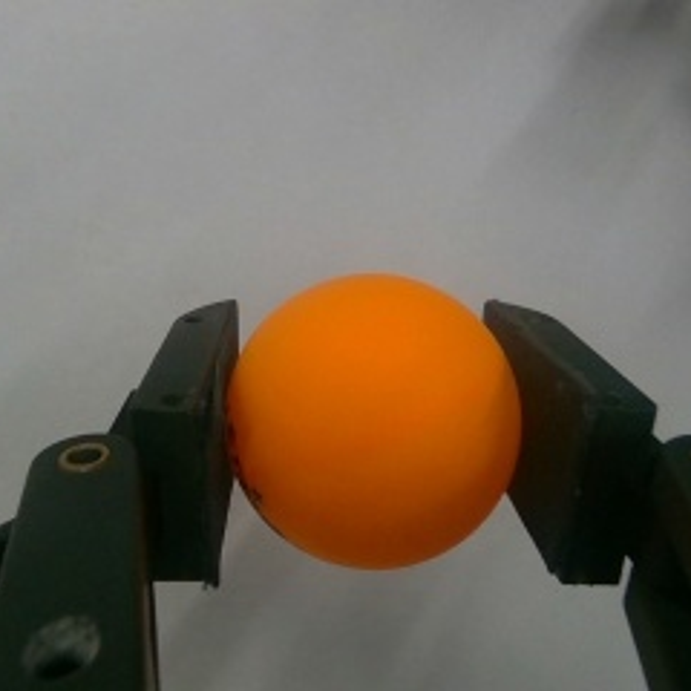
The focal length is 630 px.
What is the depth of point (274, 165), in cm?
17.7
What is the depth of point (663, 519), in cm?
6.9
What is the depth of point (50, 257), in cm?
15.4
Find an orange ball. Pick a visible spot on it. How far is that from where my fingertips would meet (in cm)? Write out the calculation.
Where the fingertips would meet: at (352, 356), depth ~ 11.2 cm
Orange ball: at (375, 407), depth ~ 7.6 cm
Ahead = object depth - fingertip depth = 7.6 - 11.2 = -3.6 cm
Right of the fingertips ~ 0.0 cm
Down from the fingertips ~ 0.6 cm
Total distance = sqrt(ahead**2 + right**2 + down**2) = sqrt((-3.6)**2 + 0.0**2 + 0.6**2) = 3.6 cm
